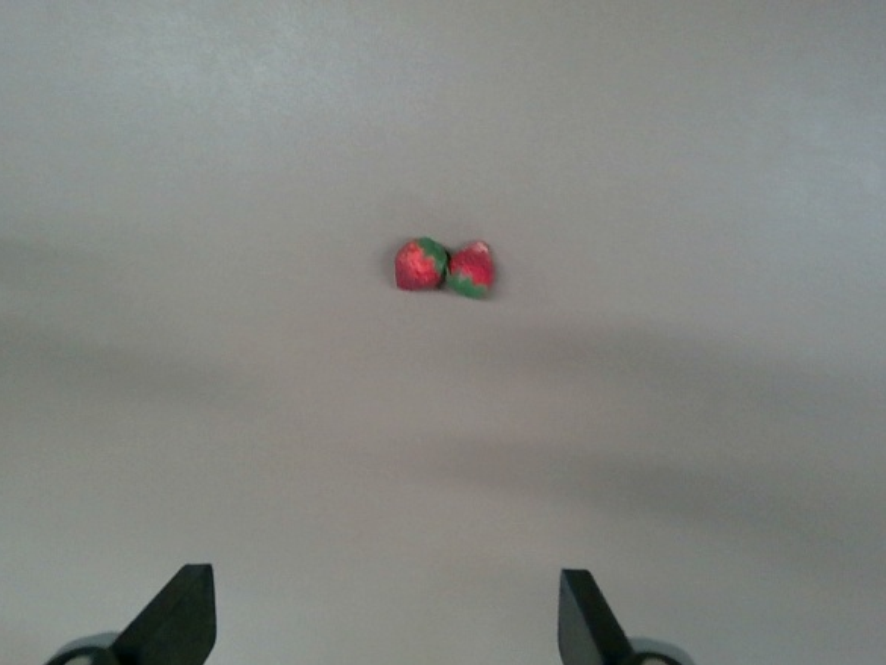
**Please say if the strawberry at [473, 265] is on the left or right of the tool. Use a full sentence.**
Relative to the gripper, the strawberry at [473, 265] is on the right.

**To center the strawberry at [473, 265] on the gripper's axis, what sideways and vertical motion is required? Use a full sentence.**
To center the strawberry at [473, 265] on the tool axis, the gripper moves 39 millimetres to the right and 98 millimetres up.

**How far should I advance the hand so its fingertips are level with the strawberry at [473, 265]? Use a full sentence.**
The axial distance from the jaws to the strawberry at [473, 265] is 217 millimetres.

